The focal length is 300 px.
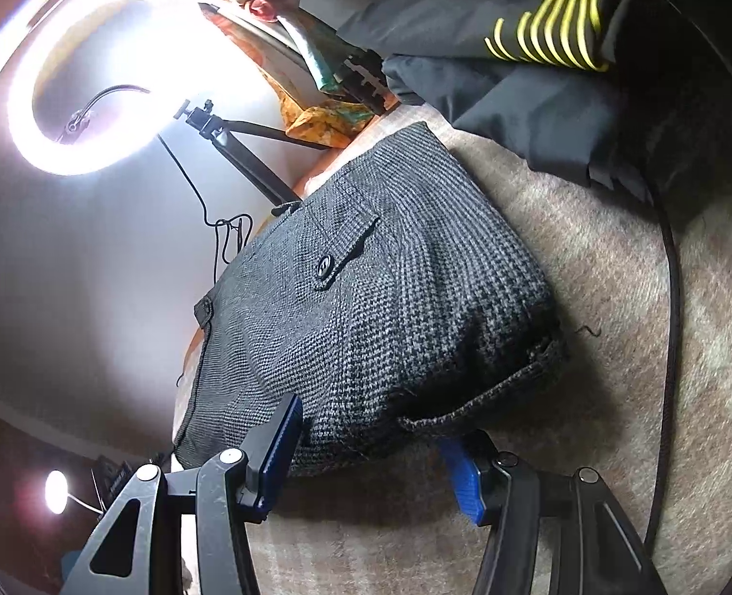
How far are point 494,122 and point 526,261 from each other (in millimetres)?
79

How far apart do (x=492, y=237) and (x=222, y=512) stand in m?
0.114

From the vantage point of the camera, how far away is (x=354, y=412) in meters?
0.093

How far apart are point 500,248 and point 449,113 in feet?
0.369

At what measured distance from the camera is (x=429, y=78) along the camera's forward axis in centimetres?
14.3

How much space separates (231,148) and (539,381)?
1.182 ft

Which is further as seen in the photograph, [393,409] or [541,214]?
[541,214]

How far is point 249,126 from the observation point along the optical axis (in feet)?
1.007

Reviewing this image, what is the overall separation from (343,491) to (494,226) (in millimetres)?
146

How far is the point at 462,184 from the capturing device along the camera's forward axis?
4.76 inches

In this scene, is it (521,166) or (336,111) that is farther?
(336,111)

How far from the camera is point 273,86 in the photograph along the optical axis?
297 millimetres

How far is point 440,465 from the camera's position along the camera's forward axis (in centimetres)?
10.7

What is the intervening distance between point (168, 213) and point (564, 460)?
20.44 inches

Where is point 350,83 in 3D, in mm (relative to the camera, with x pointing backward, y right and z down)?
(-262, -16, -235)

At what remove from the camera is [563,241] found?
108 mm

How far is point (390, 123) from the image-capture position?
27.4 centimetres

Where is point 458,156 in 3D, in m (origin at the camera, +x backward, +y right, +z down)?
(-0.179, 0.063, -0.097)

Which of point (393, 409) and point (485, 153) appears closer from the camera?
point (393, 409)

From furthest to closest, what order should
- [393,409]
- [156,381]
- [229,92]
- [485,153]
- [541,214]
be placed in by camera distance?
[156,381] → [229,92] → [485,153] → [541,214] → [393,409]

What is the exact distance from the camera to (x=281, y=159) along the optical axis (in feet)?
1.248

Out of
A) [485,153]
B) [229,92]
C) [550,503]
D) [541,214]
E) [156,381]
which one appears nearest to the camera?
[550,503]

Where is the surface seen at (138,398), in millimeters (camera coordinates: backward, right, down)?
(-716, -749, 314)
